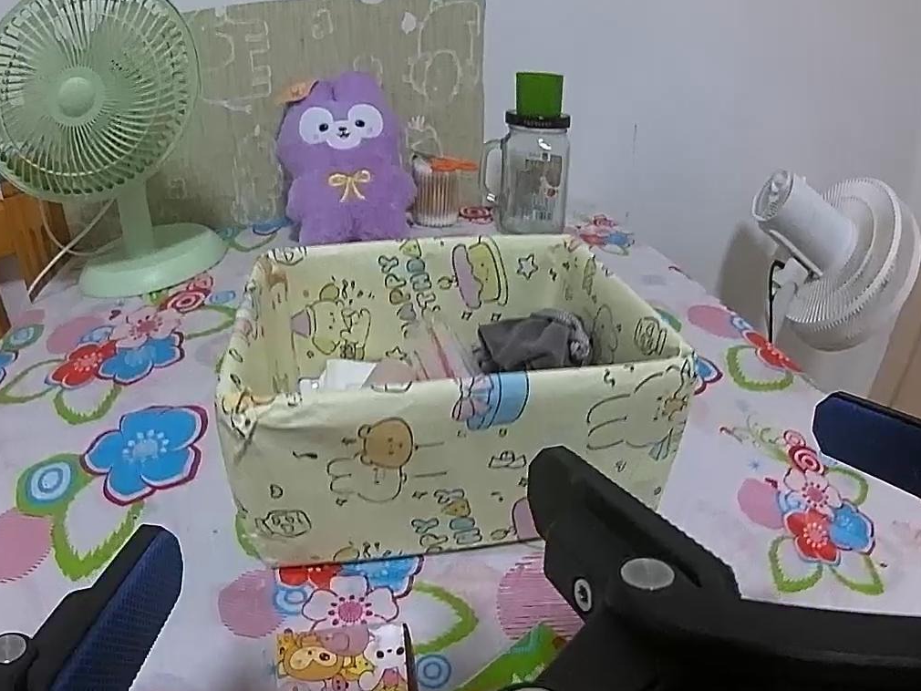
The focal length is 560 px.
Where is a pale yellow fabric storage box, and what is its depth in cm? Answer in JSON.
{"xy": [421, 466], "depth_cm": 21.2}
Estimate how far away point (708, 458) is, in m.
0.297
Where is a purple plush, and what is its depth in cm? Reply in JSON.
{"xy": [340, 137], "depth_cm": 55.2}
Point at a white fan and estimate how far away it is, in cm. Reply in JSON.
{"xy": [852, 239], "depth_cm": 60.1}
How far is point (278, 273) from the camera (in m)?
0.310
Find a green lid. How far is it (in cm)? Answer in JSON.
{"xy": [537, 91], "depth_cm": 52.4}
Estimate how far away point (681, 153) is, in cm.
71.6
